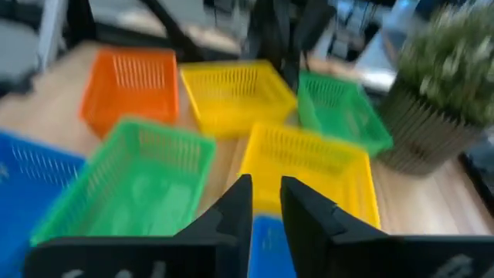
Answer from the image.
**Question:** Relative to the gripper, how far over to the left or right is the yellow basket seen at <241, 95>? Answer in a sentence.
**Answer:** Laterally, the yellow basket seen at <241, 95> lies away from the gripper tips by 20 millimetres left.

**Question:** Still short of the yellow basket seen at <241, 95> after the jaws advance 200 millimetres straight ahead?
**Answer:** yes

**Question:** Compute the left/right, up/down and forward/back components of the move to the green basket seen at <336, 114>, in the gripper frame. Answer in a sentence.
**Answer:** The fingertips will meet the green basket seen at <336, 114> after a gripper-frame move of 156 millimetres right, 62 millimetres down and 357 millimetres forward.

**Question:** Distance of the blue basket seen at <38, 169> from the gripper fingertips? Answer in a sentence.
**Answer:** The separation between the fingertips and the blue basket seen at <38, 169> measures 285 millimetres.

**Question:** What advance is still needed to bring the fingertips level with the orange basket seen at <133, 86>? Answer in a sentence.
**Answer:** Along where the gripper points, the separation between its tips and the orange basket seen at <133, 86> is 322 millimetres.

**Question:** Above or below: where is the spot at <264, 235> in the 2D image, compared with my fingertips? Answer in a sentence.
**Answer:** The spot at <264, 235> appears below the fingertips in the 2D image.

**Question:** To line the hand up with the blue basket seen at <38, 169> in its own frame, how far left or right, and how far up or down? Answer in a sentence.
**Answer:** The alignment correction needed for the blue basket seen at <38, 169> in gripper coordinates is 235 millimetres left and 69 millimetres down.

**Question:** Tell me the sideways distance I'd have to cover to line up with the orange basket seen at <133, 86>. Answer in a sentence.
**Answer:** Seen from the wrist camera, the orange basket seen at <133, 86> is offset from the fingertips by 197 millimetres left.

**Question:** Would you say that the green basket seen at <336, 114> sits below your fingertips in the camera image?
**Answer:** No.

